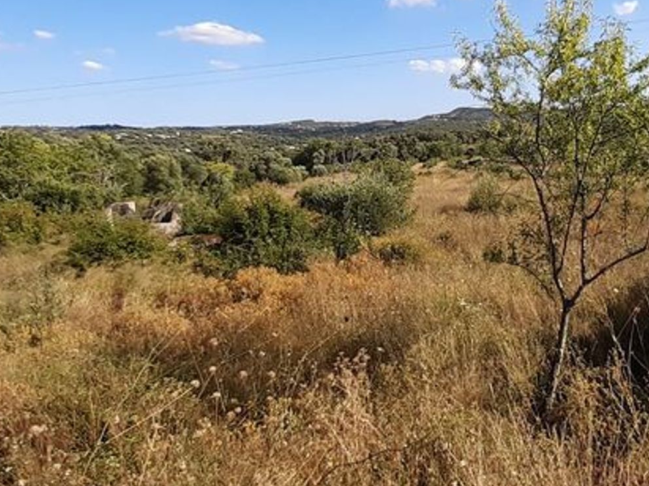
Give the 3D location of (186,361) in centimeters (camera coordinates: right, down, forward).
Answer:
(-117, 105, 525)

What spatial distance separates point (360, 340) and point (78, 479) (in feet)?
11.1

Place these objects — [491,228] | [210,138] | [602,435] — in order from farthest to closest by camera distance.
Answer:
[210,138]
[491,228]
[602,435]

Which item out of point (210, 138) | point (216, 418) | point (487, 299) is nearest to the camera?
point (216, 418)

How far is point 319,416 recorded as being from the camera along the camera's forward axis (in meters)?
3.35

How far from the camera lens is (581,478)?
9.18 feet

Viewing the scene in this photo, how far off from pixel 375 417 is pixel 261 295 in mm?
5312

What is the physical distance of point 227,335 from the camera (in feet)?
21.4

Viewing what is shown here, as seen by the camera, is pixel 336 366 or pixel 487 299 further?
pixel 487 299

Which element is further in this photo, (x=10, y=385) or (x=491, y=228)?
(x=491, y=228)

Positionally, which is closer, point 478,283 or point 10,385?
point 10,385

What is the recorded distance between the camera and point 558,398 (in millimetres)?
4575

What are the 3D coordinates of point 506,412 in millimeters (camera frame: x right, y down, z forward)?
(1562, 1432, 4386)

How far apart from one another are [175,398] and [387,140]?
48.5 meters

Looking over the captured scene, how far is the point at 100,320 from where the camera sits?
8.39 metres

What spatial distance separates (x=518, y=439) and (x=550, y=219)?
268cm

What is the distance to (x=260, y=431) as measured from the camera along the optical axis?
3.54 m

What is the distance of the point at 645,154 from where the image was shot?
13.8 ft

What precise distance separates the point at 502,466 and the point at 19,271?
44.0 feet

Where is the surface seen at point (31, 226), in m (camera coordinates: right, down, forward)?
(-8.79, -0.62, 18.80)

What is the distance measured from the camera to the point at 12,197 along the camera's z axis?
26.0 metres

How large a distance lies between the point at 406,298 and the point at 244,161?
47.3 metres

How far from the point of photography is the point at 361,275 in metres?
9.62
